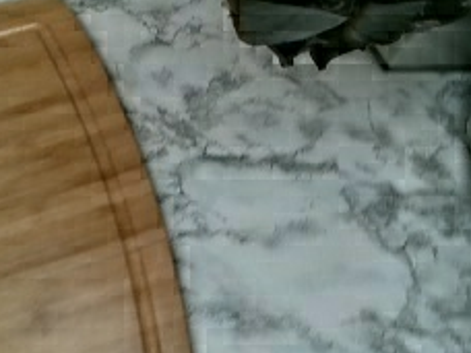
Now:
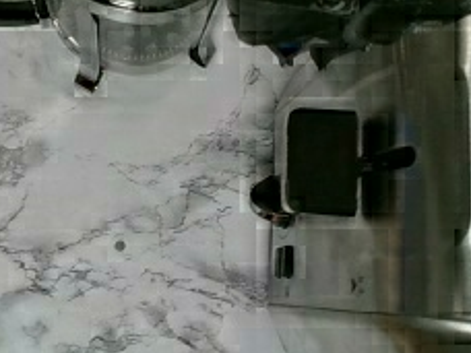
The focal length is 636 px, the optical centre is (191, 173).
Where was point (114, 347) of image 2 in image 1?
[230, 87]
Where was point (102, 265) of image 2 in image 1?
[212, 20]
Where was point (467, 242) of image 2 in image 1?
out of view
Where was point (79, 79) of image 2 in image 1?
out of view
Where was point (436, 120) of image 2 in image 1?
out of view
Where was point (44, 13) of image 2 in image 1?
out of view
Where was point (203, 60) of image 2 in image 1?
out of view
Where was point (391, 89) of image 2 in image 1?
out of view
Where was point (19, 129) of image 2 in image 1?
out of view
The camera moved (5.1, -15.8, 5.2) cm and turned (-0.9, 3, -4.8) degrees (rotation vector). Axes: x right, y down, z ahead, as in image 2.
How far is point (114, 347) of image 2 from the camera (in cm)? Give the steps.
Same point in image 1: (230, 87)
Lens distortion: small
With the camera's turn undone = (230, 87) rotated by (0.9, -3, 4.8) degrees = (204, 79)
Shift in y = 79 - 347 = -268 px
Pixels from centre = 79 - 173 = -94 px
Depth = (focal length * move down - pixels from centre * move ahead) / shift = (636 * (-15.8) - (-94) * 5.2) / (-268) = (-10048.8 - (-488.8)) / (-268) = -9560 / (-268) = 35.7 cm
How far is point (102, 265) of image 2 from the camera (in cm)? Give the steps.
Same point in image 1: (212, 20)
Lens distortion: small
With the camera's turn undone = (212, 20) rotated by (0.9, -3, 4.8) degrees = (192, 10)
Shift in y = 10 - 265 = -255 px
Pixels from centre = 10 - 173 = -163 px
Depth = (focal length * move down - pixels from centre * move ahead) / shift = (636 * (-15.8) - (-163) * 5.2) / (-255) = (-10048.8 - (-847.6)) / (-255) = -9201.2 / (-255) = 36.1 cm
